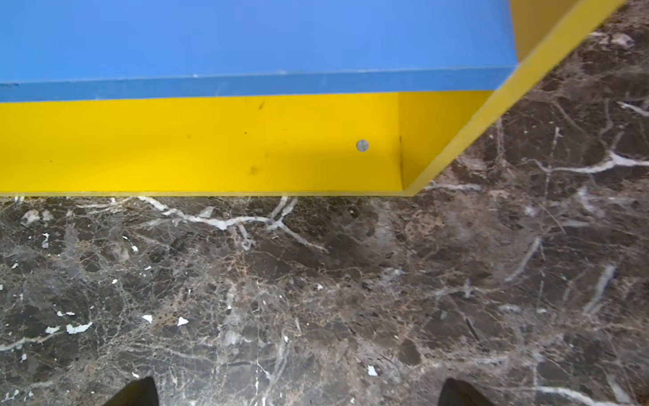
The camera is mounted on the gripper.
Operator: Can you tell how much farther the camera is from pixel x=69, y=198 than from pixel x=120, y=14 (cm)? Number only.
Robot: 12.8
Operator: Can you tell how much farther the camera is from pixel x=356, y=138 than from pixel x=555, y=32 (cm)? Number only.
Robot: 15.1
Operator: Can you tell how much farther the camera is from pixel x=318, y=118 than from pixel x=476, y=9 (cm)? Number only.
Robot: 13.6
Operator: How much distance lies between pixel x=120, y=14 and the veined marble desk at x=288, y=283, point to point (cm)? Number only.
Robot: 18.1
